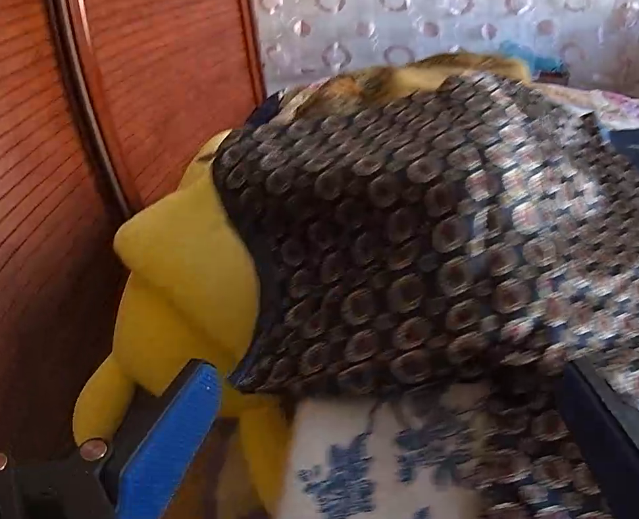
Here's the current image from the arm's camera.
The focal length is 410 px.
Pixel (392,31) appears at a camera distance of 177.6cm.
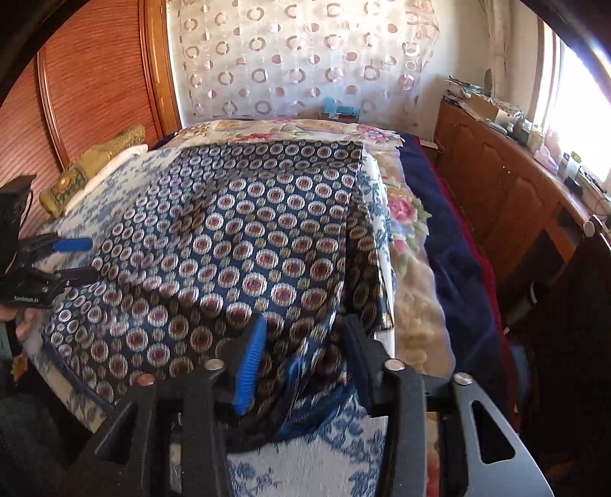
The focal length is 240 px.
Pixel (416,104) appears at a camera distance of 152.8cm.
